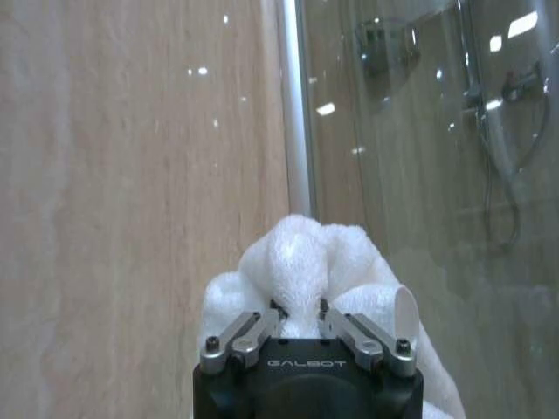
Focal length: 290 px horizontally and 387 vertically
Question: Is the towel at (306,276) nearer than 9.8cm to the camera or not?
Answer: no

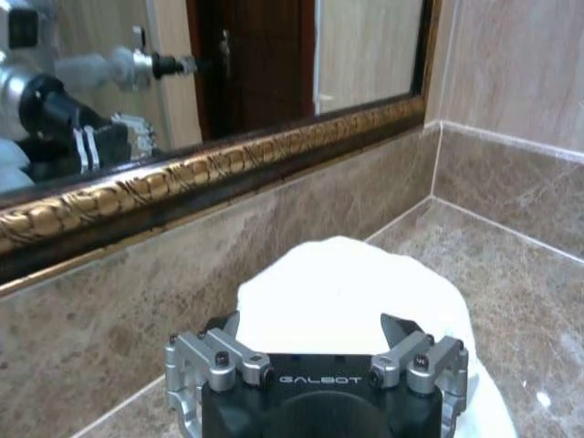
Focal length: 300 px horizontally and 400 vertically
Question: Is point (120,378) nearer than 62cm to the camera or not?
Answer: yes

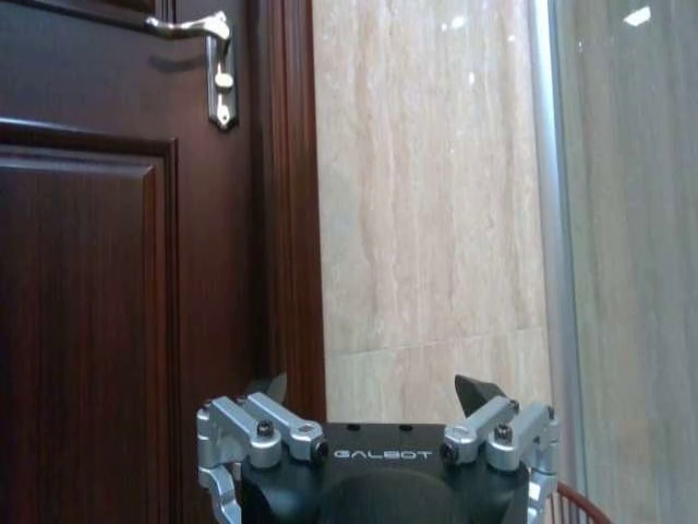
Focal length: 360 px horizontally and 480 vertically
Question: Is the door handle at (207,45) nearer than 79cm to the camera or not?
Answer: yes

